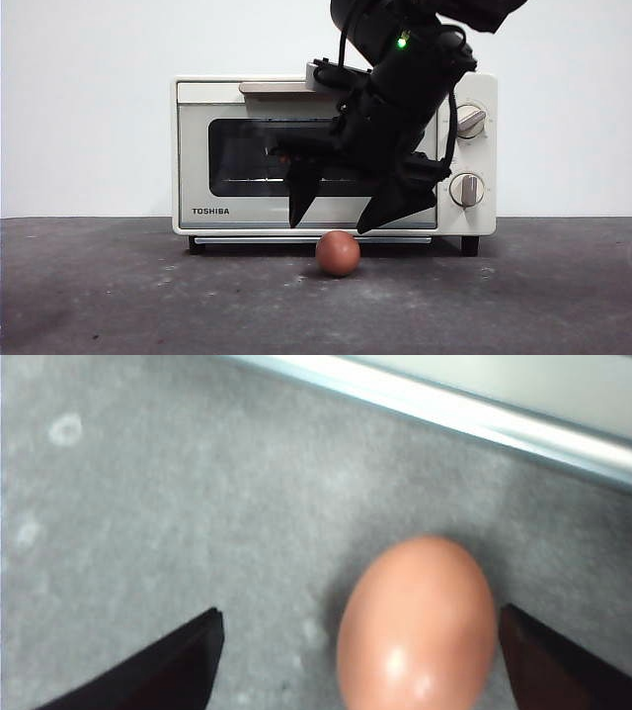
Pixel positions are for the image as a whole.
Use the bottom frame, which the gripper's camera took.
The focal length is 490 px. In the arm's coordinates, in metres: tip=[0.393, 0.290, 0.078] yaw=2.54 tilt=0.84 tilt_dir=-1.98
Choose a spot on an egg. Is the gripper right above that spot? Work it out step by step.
Egg: at (417, 638)
Going straight down, the gripper lands at: (374, 632)
Error right in the image ≈ 0.013 m
Error up in the image ≈ -0.002 m
Image right, in the arm's axes = (cos(yaw), sin(yaw)) = (cos(2.54), sin(2.54)) = (-0.824, 0.566)
Image up, in the arm's axes = (-sin(yaw), cos(yaw)) = (-0.566, -0.824)
Move = error right × image right + error up × image up = 0.013 × (-0.824, 0.566) + (-0.002) × (-0.566, -0.824) = (-0.010, 0.009) m
New position = tip + move = (0.393, 0.290) + (-0.010, 0.009) = (0.383, 0.299) m
Distance to move = √((-0.010)² + 0.009²) = 0.013 m
Lined up (within 0.02 m)? 0.013 < 0.02, so yes
